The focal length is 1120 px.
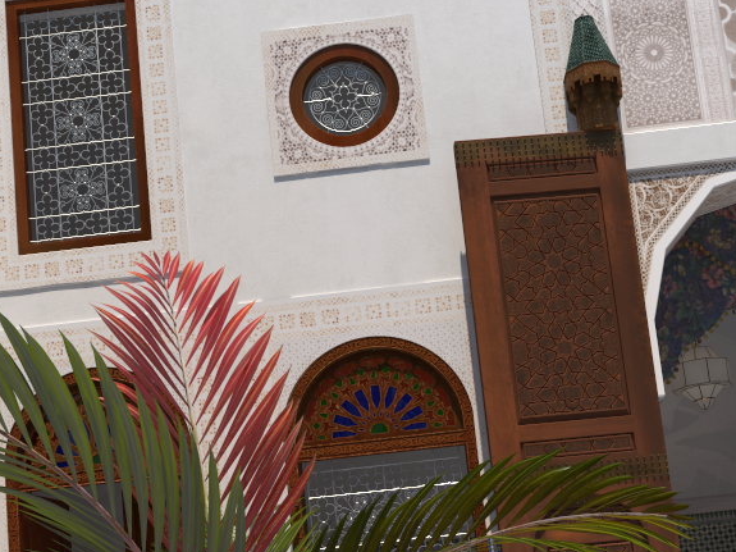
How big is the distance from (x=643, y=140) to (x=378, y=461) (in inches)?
104

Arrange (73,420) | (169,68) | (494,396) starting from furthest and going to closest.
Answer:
(169,68) → (494,396) → (73,420)

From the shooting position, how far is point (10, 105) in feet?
13.9

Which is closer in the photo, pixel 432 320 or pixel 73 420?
pixel 73 420

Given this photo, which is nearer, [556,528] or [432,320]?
[556,528]

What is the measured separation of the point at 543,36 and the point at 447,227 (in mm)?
777

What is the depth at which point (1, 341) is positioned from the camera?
12.9 feet

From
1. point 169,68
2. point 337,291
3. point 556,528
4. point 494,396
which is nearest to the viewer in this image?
point 556,528

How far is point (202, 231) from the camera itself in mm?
4022

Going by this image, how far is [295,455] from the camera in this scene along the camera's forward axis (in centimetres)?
284

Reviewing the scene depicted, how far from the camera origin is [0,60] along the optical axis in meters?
4.27

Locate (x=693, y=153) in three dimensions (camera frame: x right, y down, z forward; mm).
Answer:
(1119, -413, 3981)

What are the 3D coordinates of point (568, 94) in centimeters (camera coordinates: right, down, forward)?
(69, -61, 403)

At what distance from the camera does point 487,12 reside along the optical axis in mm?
4220

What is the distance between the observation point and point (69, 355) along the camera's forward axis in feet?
7.87

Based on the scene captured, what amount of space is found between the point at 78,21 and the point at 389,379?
4.05 m

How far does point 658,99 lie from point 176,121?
170 centimetres

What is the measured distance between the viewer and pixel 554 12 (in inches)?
165

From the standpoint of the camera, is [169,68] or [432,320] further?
[169,68]

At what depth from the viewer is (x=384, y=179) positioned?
13.3ft

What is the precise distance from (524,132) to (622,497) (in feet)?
5.26

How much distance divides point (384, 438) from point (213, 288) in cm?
86

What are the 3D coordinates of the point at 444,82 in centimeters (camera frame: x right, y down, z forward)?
(27, -67, 414)
